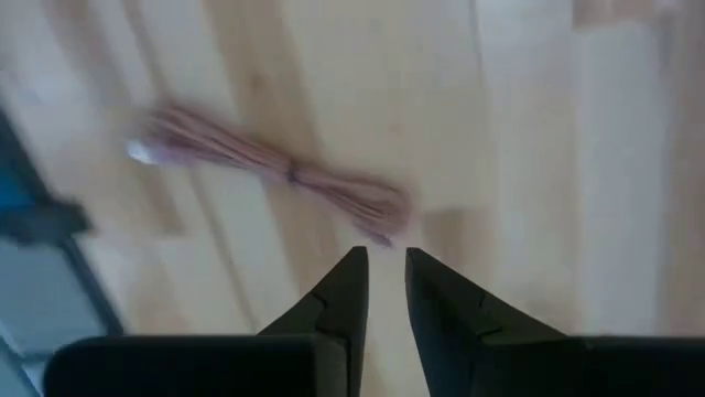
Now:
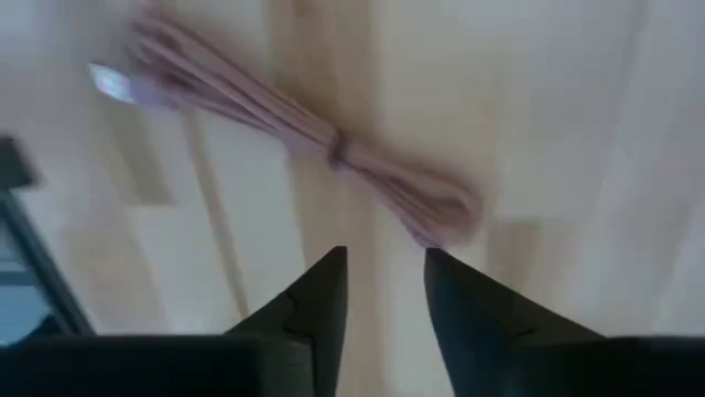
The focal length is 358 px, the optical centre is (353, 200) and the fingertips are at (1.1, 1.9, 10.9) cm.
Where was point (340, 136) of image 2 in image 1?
[292, 164]
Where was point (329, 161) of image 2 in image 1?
[289, 184]
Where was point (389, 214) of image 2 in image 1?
[342, 217]
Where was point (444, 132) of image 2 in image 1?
[367, 150]
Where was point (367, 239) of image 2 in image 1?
[330, 239]
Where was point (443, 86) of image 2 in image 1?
[360, 117]
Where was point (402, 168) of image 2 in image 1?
[342, 181]
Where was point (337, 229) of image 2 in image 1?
[308, 235]
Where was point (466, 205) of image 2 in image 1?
[396, 202]
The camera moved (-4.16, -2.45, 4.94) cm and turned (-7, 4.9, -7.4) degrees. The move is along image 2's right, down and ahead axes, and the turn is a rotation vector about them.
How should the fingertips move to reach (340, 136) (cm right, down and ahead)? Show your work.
In image 1: (292, 164)
Lens distortion: small
Without the rotation = (292, 164) rotated by (7, -4.9, 7.4) degrees = (267, 108)
Shift in x = 267 - 340 = -73 px
Pixels from centre = 267 - 353 = -86 px
Depth = (focal length * move right - pixels from centre * move ahead) / shift = (358 * (-4.16) - (-86) * 4.94) / (-73) = (-1489.28 - (-424.84)) / (-73) = -1064.44 / (-73) = 14.6 cm
Right of the camera = (x - centre x) * depth / focal length = (340 - 353) * 14.6 / 358 = -0.5 cm
Down from the camera = (y - centre y) * depth / focal length = (136 - 200) * 14.6 / 358 = -2.6 cm
Offset = (right, down, depth) - fingertips = (-0.5, -2.6, 14.6) - (1.1, 1.9, 10.9) = (-1.6, -4.5, 3.7) cm
Between the fingers? no
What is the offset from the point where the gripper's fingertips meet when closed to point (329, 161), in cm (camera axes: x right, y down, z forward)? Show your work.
In image 1: (289, 184)
Lens distortion: small
Without the rotation = (289, 184) rotated by (7, -4.9, 7.4) degrees = (261, 129)
Shift in x = 261 - 329 = -68 px
Pixels from centre = 261 - 353 = -92 px
Depth = (focal length * move right - pixels from centre * move ahead) / shift = (358 * (-4.16) - (-92) * 4.94) / (-68) = (-1489.28 - (-454.48)) / (-68) = -1034.8 / (-68) = 15.2 cm
Right of the camera = (x - centre x) * depth / focal length = (329 - 353) * 15.2 / 358 = -1.0 cm
Down from the camera = (y - centre y) * depth / focal length = (161 - 200) * 15.2 / 358 = -1.7 cm
Offset = (right, down, depth) - fingertips = (-1.0, -1.7, 15.2) - (1.1, 1.9, 10.9) = (-2.1, -3.6, 4.3) cm
Between the fingers? no
